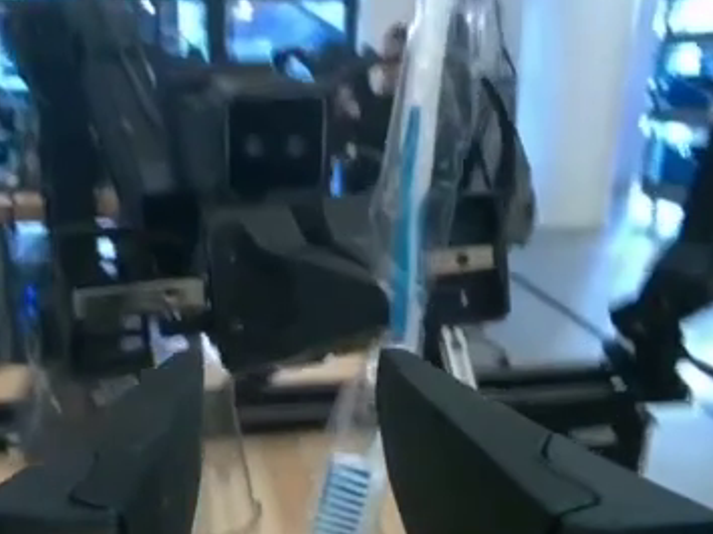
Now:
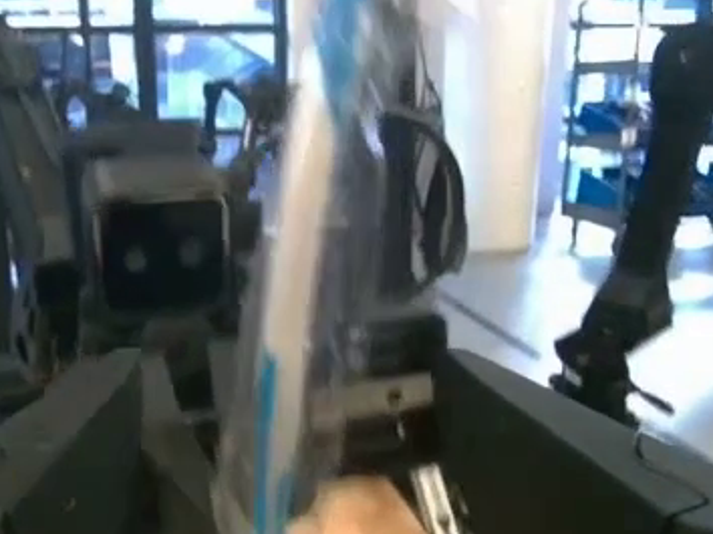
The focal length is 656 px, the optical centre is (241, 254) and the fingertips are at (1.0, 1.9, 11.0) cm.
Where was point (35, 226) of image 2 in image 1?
[135, 167]
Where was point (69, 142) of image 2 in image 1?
[165, 86]
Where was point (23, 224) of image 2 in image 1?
[124, 166]
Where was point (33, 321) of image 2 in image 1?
[135, 244]
